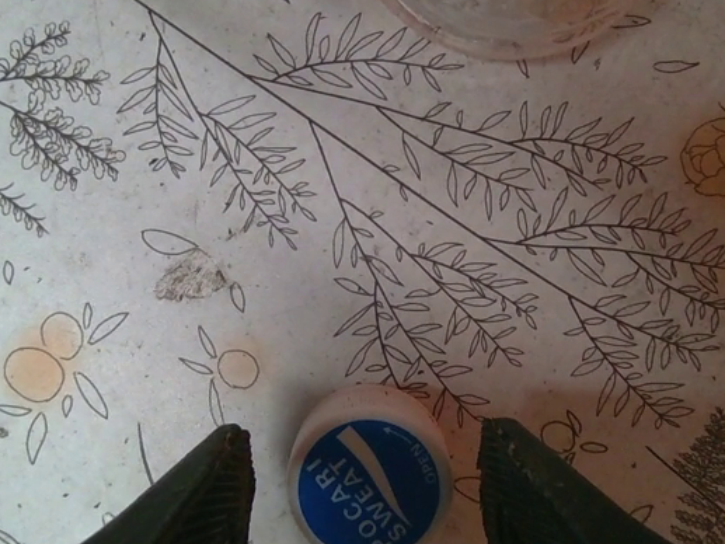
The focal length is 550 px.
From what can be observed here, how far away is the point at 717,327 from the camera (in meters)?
0.108

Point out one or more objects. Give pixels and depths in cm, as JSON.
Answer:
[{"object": "blue cap", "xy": [370, 488], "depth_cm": 9.4}]

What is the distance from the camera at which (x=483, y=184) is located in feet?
0.356

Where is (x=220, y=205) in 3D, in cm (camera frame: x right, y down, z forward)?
(-2.8, -1.3, 10.9)

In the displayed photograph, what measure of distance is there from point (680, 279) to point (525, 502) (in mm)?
61

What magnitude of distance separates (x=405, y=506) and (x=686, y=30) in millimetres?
106

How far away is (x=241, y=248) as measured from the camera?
10.9 cm

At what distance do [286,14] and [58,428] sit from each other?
0.315ft

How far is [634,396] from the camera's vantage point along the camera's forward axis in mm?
108

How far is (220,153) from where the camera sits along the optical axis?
0.109 meters

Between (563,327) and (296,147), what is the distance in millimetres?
64

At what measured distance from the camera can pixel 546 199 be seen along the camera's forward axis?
0.355ft

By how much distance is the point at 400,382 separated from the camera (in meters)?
0.109

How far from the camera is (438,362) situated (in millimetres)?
109

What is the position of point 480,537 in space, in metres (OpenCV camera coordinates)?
(0.023, 0.053, 0.109)
